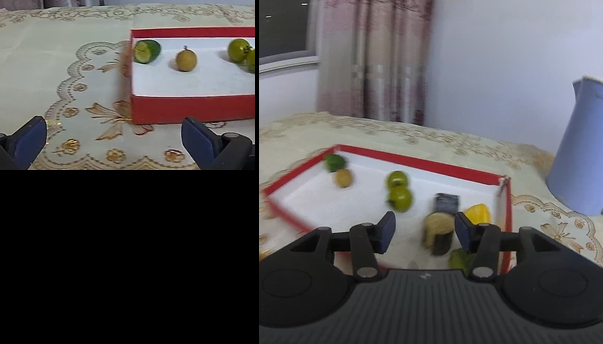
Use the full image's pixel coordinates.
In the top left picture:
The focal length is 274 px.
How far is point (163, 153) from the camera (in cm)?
23.4
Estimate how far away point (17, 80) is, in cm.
36.4
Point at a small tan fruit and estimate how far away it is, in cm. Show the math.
Location: (186, 60)
Opposite edges: (177, 69), (194, 52)
Size in pixels = √((194 - 177)² + (69 - 52)²) = 24 px
Actual size ≈ 3.2 cm
Distance = focal length · actual size / size in pixels = 274 · 3.2 / 24 = 36.5 cm
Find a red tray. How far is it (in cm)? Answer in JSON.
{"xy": [244, 104], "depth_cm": 25.1}
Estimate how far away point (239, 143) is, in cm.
9.1
